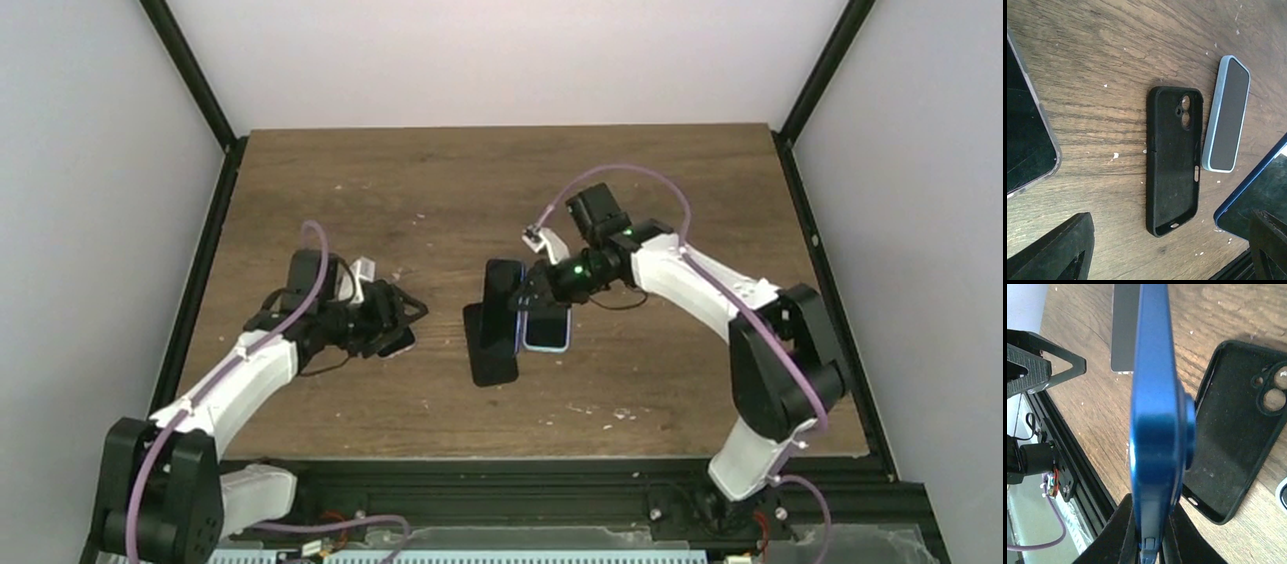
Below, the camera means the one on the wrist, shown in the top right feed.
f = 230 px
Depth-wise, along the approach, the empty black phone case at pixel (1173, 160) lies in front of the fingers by 14.0 cm.
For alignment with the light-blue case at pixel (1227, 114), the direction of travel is right.
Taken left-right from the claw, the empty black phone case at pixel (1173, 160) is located 0.3 cm right.
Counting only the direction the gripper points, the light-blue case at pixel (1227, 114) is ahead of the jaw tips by 21.7 cm.
